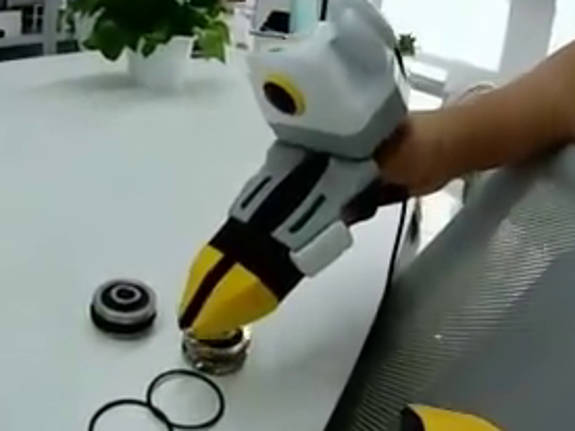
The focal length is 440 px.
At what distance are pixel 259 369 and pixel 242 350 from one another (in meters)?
0.021

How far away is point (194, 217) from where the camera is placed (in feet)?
1.390

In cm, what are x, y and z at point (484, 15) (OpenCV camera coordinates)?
(267.1, -252.0, 492.3)

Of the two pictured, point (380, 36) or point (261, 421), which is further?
point (261, 421)

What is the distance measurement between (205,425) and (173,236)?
0.203 m

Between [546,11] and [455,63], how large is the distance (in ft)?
5.187

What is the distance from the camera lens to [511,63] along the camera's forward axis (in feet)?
16.394

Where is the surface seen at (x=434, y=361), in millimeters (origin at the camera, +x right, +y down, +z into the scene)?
(97, 92, 263)

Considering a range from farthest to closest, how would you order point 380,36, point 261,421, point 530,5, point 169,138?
1. point 530,5
2. point 169,138
3. point 261,421
4. point 380,36

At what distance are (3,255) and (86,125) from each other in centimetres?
37.3

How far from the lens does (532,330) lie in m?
0.207

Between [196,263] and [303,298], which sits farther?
[303,298]

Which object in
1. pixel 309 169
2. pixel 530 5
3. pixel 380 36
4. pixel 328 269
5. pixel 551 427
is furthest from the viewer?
pixel 530 5

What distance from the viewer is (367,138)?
22.1cm

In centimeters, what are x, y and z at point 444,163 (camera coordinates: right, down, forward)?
(10.6, -3.4, 28.0)

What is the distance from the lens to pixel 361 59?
0.209m

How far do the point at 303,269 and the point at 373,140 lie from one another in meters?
0.076

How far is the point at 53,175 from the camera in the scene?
44.4 cm

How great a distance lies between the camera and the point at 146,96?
848 mm

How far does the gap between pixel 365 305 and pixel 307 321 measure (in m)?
0.060

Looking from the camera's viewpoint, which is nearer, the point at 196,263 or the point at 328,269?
the point at 196,263

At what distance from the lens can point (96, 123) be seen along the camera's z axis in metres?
0.635

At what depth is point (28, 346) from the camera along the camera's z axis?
227 mm
